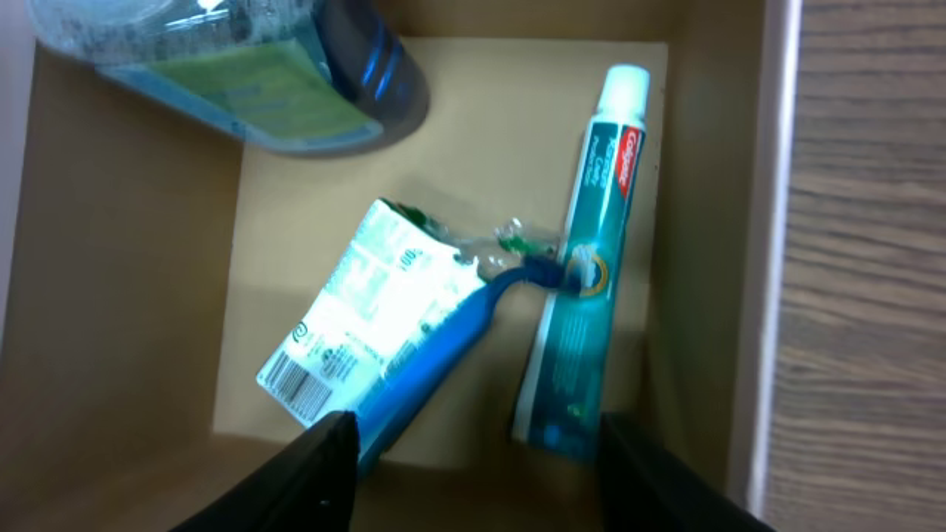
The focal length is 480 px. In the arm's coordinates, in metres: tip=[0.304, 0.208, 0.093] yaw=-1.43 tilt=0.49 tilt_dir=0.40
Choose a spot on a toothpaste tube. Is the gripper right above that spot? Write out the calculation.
Toothpaste tube: at (559, 392)
Where the gripper would land: (502, 360)
Gap right in the picture ~ 0.022 m
Gap up in the picture ~ -0.008 m
Picture right, in the arm's axes = (cos(yaw), sin(yaw)) = (cos(-1.43), sin(-1.43)) = (0.140, -0.990)
Picture up, in the arm's axes = (-sin(yaw), cos(yaw)) = (0.990, 0.140)
Move = gap right * picture right + gap up * picture up = 0.022 * (0.140, -0.990) + (-0.008) * (0.990, 0.140) = (-0.005, -0.023) m
New position = tip + move = (0.304, 0.208) + (-0.005, -0.023) = (0.299, 0.185) m
Length of the move = sqrt((-0.005)**2 + (-0.023)**2) = 0.024 m
Lined up (within 0.02 m)? 0.024 >= 0.02, so no
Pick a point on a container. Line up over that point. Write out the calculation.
Container: at (185, 228)
Where the gripper would land: (502, 360)
Gap right in the picture ~ -0.122 m
Gap up in the picture ~ 0.051 m
Picture right, in the arm's axes = (cos(yaw), sin(yaw)) = (cos(-1.43), sin(-1.43)) = (0.140, -0.990)
Picture up, in the arm's axes = (-sin(yaw), cos(yaw)) = (0.990, 0.140)
Move = gap right * picture right + gap up * picture up = -0.122 * (0.140, -0.990) + 0.051 * (0.990, 0.140) = (0.033, 0.128) m
New position = tip + move = (0.304, 0.208) + (0.033, 0.128) = (0.337, 0.336) m
Length of the move = sqrt(0.033**2 + 0.128**2) = 0.132 m
Lined up already (within 0.02 m)? 0.132 >= 0.02, so no
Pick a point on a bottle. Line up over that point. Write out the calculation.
Bottle: at (290, 71)
Where the gripper would land: (502, 360)
Gap right in the picture ~ -0.054 m
Gap up in the picture ~ 0.088 m
Picture right, in the arm's axes = (cos(yaw), sin(yaw)) = (cos(-1.43), sin(-1.43)) = (0.140, -0.990)
Picture up, in the arm's axes = (-sin(yaw), cos(yaw)) = (0.990, 0.140)
Move = gap right * picture right + gap up * picture up = -0.054 * (0.140, -0.990) + 0.088 * (0.990, 0.140) = (0.080, 0.066) m
New position = tip + move = (0.304, 0.208) + (0.080, 0.066) = (0.384, 0.274) m
Length of the move = sqrt(0.080**2 + 0.066**2) = 0.104 m
Lined up already (within 0.02 m)? 0.104 >= 0.02, so no
